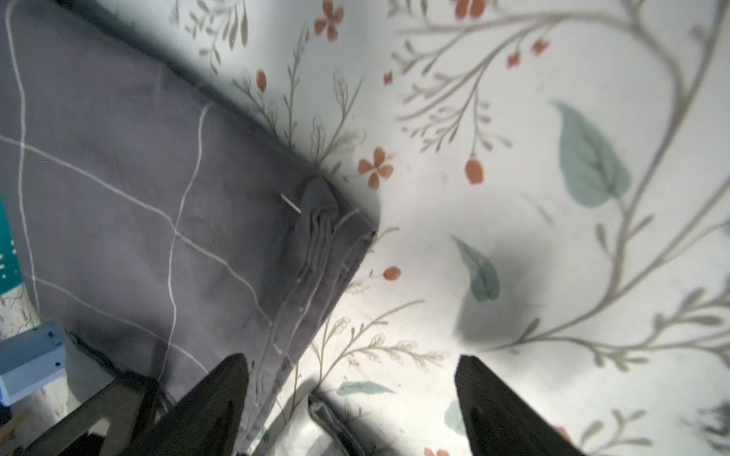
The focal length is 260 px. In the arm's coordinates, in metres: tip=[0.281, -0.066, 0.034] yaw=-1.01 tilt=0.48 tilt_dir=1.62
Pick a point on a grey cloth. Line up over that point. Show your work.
Grey cloth: at (165, 246)
Spot straight below the gripper: (383, 327)
Offset right in the image ≈ -0.109 m
Offset up in the image ≈ 0.031 m
Image right, in the arm's axes = (cos(yaw), sin(yaw)) = (cos(-1.01), sin(-1.01)) = (0.532, -0.847)
Image up, in the arm's axes = (-sin(yaw), cos(yaw)) = (0.847, 0.532)
Move = offset right × image right + offset up × image up = -0.109 × (0.532, -0.847) + 0.031 × (0.847, 0.532) = (-0.032, 0.109) m
Goal = tip + move = (0.281, -0.066) + (-0.032, 0.109) = (0.249, 0.043) m
Length of the move = √((-0.032)² + 0.109²) = 0.114 m
Lined up before moving (within 0.02 m)? 0.114 ≥ 0.02, so no
